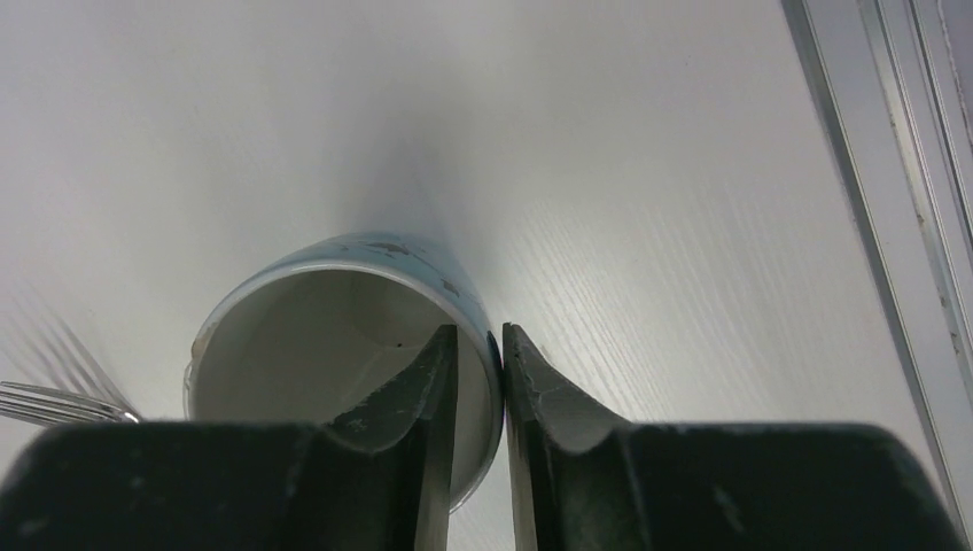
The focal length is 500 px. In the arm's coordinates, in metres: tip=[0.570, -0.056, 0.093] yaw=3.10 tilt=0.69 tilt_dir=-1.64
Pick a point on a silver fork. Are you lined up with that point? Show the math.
Silver fork: at (45, 406)
Spot straight below the gripper: (476, 280)
Offset right in the image: about -0.208 m
Offset up in the image: about -0.062 m
Image right, in the arm's axes = (cos(yaw), sin(yaw)) = (cos(3.10), sin(3.10)) = (-0.999, 0.042)
Image up, in the arm's axes = (-sin(yaw), cos(yaw)) = (-0.042, -0.999)
Move = offset right * image right + offset up * image up = -0.208 * (-0.999, 0.042) + (-0.062) * (-0.042, -0.999) = (0.210, 0.053) m
New position = tip + move = (0.570, -0.056) + (0.210, 0.053) = (0.780, -0.003) m
Length of the move = sqrt(0.210^2 + 0.053^2) = 0.217 m
Lined up (within 0.02 m)? 0.217 >= 0.02, so no
